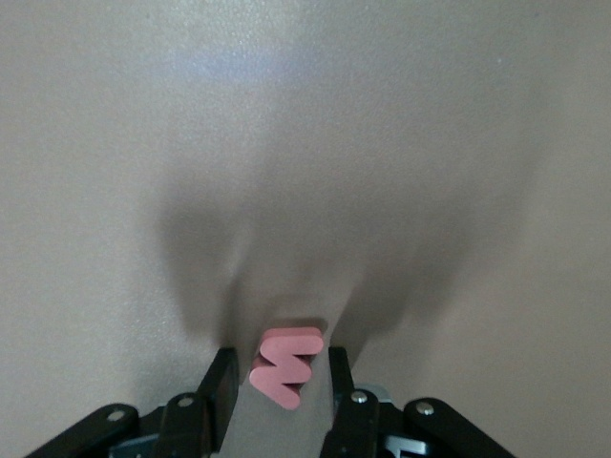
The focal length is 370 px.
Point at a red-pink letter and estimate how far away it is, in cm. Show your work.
Pixel: (286, 367)
Edge pixels: (269, 398), (298, 327)
Size in pixels = √((298 - 269)² + (398 - 327)²) = 77 px
Actual size ≈ 3.2 cm
Distance = focal length · actual size / size in pixels = 370 · 3.2 / 77 = 15.4 cm
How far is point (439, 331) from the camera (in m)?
0.160
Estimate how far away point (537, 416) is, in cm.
17.4
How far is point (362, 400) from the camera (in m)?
0.114
